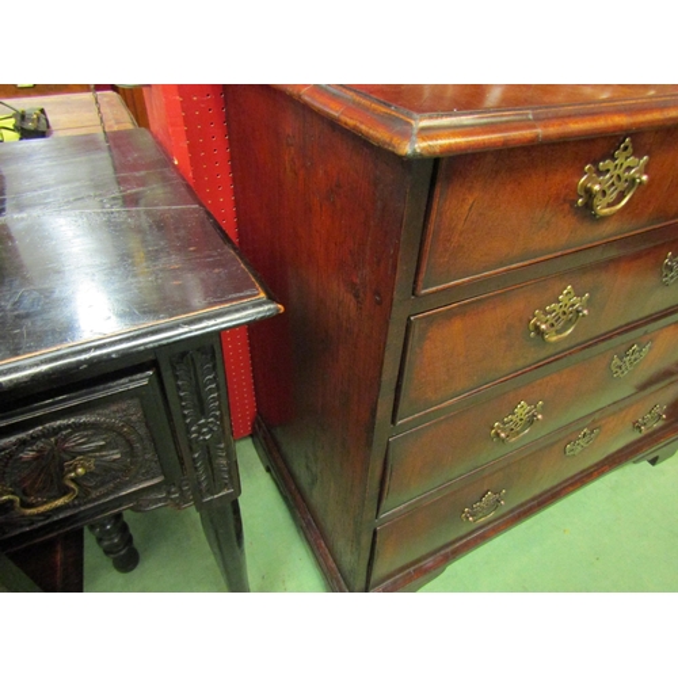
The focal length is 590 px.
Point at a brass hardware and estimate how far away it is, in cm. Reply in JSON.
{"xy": [612, 182], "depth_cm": 65.8}
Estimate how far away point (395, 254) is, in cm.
60.3
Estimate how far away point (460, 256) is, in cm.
62.8
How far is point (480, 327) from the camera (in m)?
0.721
